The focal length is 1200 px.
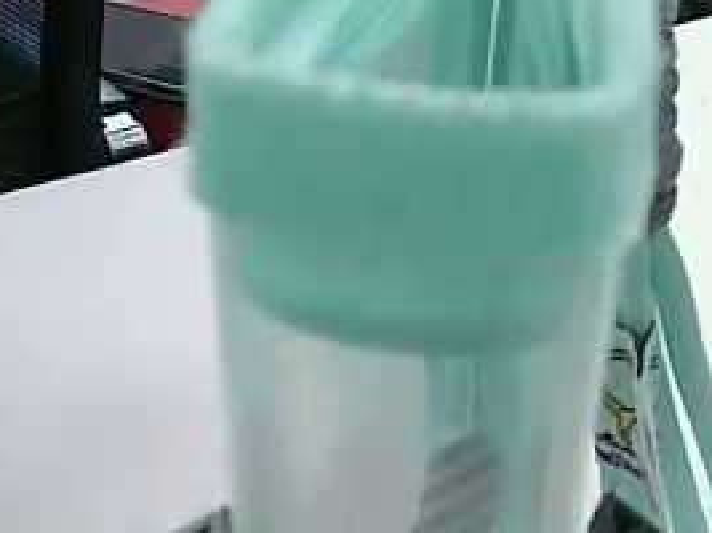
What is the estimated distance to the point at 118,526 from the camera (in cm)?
34.2

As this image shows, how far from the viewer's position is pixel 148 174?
1.689 feet

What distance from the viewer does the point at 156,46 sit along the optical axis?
5.060ft

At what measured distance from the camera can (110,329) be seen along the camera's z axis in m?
0.42

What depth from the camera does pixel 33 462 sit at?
0.36 m

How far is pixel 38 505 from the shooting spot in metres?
0.35

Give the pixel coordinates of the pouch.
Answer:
[412,273]
